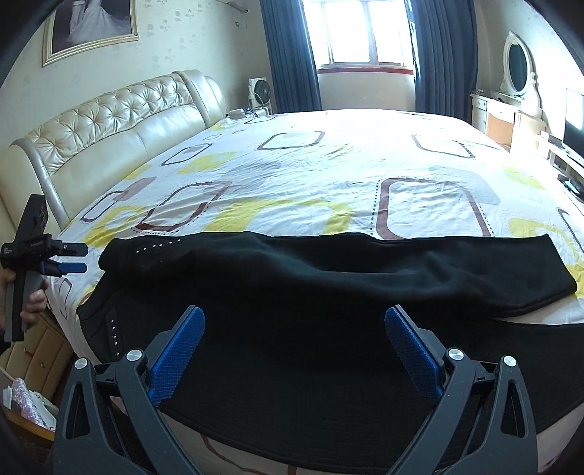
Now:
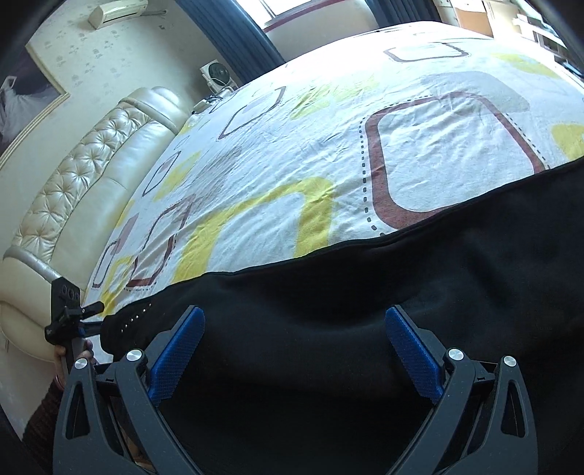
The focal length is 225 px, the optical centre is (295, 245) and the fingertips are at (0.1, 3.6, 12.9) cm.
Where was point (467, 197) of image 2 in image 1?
[433, 236]
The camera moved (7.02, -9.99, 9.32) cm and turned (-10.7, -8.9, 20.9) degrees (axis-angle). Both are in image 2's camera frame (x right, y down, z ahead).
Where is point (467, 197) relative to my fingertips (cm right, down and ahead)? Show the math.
Match in image 1: (433, 236)
Lens distortion: noticeable, but triangulation still works here
With the camera's turn undone = (433, 236) rotated by (10.7, 8.9, -20.9) degrees = (471, 125)
Disparity in y = 125 - 197 = -72 px
Pixels from centre = 125 - 245 = -120 px
Depth = (focal length * move down - pixels from centre * move ahead) / disparity = (225 * (-9.99) - (-120) * 9.32) / (-72) = (-2247.75 - (-1118.4)) / (-72) = -1129.35 / (-72) = 15.7 cm
Right of the camera ≈ 15.7 cm
Down from the camera ≈ -4.5 cm
From the fingertips = (right, down, depth) - fingertips = (15.7, -4.5, 15.7) - (0.1, 3.6, 12.9) = (15.6, -8.1, 2.8) cm
If I closed now, would that point be between the fingertips? no
